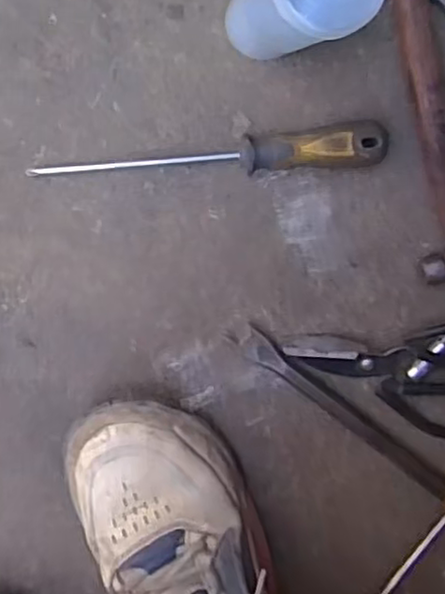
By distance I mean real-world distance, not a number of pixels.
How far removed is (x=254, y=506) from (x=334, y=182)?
0.252 meters

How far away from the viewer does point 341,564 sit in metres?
0.557

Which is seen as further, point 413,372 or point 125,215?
point 413,372

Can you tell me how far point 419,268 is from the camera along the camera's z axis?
502mm

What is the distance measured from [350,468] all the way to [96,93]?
1.135ft

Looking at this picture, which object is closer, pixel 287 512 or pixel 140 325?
pixel 140 325

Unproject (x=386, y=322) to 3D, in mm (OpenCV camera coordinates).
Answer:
(126, 17, 517)

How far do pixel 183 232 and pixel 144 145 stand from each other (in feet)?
0.228

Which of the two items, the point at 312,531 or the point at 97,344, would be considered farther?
the point at 312,531

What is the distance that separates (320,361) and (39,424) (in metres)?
0.211

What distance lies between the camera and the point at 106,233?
46.7 cm

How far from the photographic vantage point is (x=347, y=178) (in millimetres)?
481

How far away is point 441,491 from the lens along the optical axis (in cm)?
53.7

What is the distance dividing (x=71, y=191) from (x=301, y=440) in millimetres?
259

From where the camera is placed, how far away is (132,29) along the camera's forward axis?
435 mm

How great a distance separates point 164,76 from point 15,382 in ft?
0.801

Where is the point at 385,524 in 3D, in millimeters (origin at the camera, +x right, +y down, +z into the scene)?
(127, 173, 554)

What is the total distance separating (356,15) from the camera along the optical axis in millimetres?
305

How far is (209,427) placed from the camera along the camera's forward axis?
1.668 feet

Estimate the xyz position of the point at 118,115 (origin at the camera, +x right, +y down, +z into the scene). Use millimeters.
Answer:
(-74, -128, 448)

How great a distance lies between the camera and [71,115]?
1.458ft
